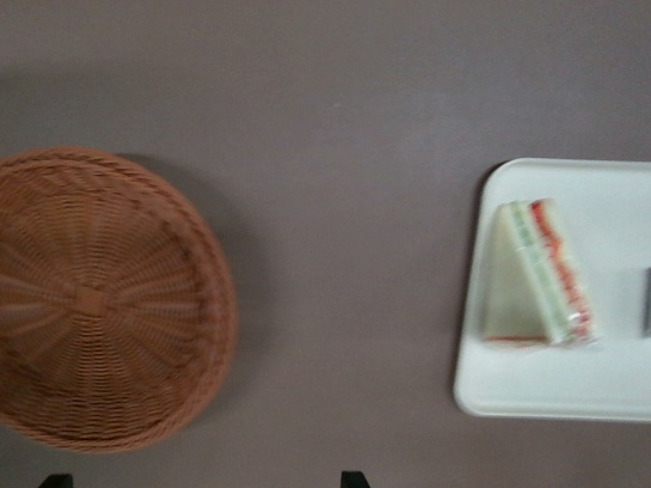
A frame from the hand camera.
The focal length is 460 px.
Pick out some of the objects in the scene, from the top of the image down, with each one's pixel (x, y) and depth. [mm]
- white tray: [605, 207]; 451 mm
- sandwich: [536, 293]; 394 mm

